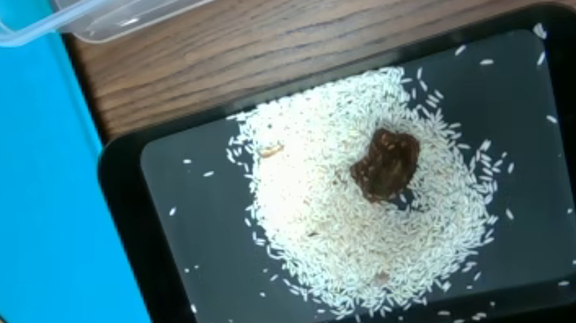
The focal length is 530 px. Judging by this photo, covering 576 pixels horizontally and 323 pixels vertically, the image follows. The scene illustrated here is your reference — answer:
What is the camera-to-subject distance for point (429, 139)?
0.32m

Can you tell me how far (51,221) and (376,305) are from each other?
0.756 feet

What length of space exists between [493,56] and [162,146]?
20.1 cm

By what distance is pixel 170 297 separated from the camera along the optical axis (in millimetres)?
345

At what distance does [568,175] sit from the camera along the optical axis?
0.31 m

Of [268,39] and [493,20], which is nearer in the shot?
[493,20]

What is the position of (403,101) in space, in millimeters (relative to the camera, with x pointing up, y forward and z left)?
(33, 313, -66)

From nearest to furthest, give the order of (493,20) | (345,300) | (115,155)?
(493,20) → (115,155) → (345,300)

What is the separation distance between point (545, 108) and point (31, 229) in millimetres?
339

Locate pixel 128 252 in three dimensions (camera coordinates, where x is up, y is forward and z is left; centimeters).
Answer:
(-5.7, 32.6, 10.1)

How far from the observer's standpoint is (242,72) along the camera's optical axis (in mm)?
327

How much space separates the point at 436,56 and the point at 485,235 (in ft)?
0.36

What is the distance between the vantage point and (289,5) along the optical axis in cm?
31.7

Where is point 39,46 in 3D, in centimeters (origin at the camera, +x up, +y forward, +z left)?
(7.4, 33.8, 16.1)

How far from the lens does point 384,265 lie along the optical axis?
0.33m

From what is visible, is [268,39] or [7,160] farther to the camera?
[7,160]

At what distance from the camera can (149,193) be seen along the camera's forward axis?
0.34 m

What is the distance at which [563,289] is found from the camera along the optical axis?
0.32 meters

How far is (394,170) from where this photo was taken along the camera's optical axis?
1.024 ft

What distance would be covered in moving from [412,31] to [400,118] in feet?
0.16

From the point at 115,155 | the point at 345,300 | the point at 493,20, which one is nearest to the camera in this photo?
the point at 493,20

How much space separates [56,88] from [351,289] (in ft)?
0.76

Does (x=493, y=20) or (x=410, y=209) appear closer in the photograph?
(x=493, y=20)
